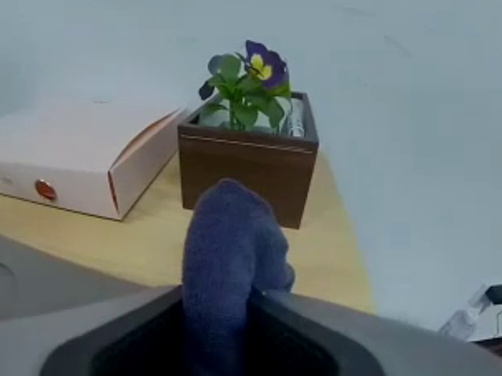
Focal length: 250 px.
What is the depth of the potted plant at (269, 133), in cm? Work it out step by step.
Real span ≈ 12.6 cm
Endpoints: (187, 118), (318, 143)
Span in pixels = √((318 − 187)² + (143 − 118)²) = 133 px
Distance from the camera = focal length × real span ÷ span in pixels = 250 × 12.6 ÷ 133 = 23.7 cm
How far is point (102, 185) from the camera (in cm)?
22.0
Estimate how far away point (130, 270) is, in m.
0.20
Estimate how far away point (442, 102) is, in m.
0.32
